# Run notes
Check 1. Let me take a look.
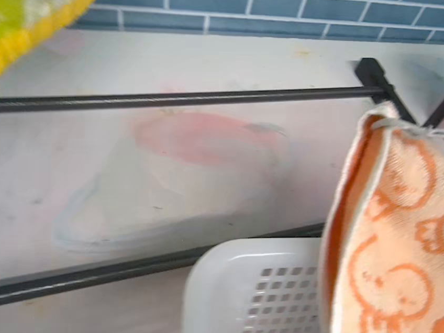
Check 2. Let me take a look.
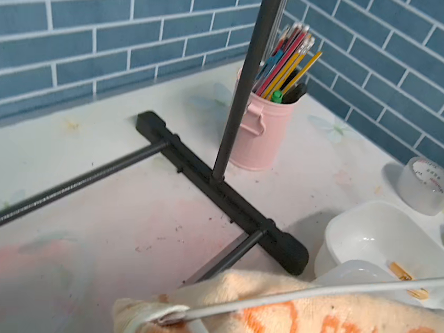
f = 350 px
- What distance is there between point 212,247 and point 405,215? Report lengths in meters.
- 0.262 metres.
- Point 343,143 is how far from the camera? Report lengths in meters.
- 0.652 metres.
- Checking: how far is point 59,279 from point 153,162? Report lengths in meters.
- 0.185 metres.
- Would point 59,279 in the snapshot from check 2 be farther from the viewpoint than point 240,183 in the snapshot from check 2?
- No.
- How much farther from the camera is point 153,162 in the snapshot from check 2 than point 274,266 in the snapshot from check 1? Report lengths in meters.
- 0.272 metres.
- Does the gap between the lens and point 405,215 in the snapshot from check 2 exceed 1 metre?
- No.
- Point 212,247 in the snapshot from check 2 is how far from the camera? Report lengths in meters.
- 0.416 metres.
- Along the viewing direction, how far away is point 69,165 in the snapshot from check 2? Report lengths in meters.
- 0.457 metres.
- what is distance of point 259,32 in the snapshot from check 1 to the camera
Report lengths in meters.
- 0.577 metres.
